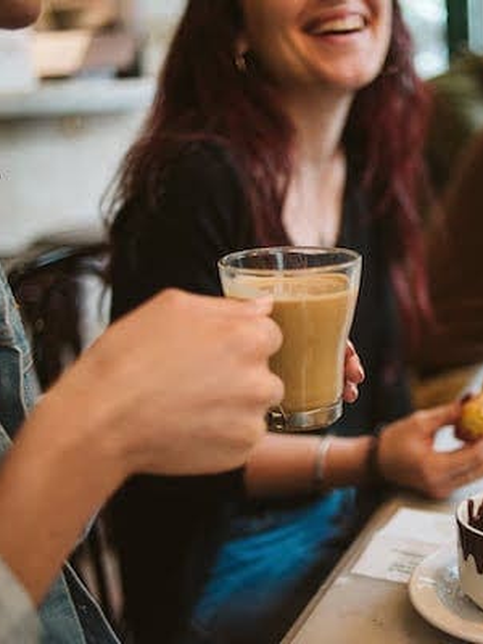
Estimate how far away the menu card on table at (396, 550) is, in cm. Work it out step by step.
Endpoints: (365, 577), (444, 512)
Real size ~ 11.2 cm
Apparent size = sqrt((444 - 365)**2 + (577 - 512)**2) = 102 px
Focal length ~ 950 px
Depth = focal length * real size / apparent size = 950 * 11.2 / 102 = 104.3 cm
